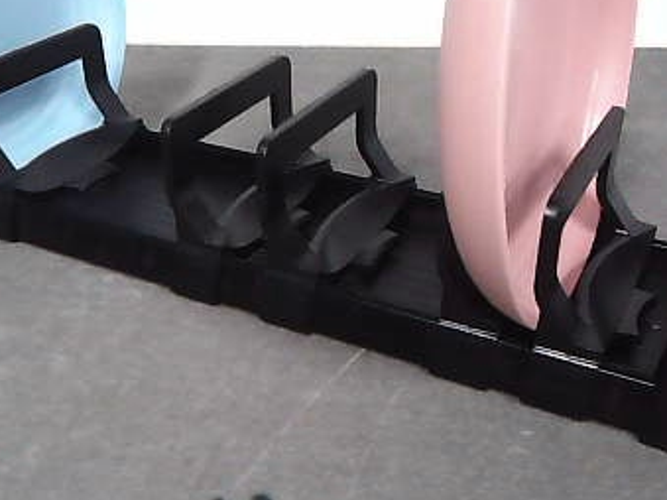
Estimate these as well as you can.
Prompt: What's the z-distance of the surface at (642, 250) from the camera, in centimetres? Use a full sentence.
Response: From the lens, the surface at (642, 250) is about 39.7 centimetres away.

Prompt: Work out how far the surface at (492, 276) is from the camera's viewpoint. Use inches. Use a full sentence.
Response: The surface at (492, 276) appears at a camera distance of 11.6 inches.

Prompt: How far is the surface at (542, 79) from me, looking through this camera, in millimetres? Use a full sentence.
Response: The distance from the camera to the surface at (542, 79) is 390 millimetres.

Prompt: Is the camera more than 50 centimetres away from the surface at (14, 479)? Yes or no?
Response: no

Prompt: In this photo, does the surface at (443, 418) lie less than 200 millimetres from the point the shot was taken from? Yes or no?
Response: no

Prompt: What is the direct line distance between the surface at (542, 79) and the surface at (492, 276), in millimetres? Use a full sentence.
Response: The estimated distance from the surface at (492, 276) to the surface at (542, 79) is 128 millimetres.

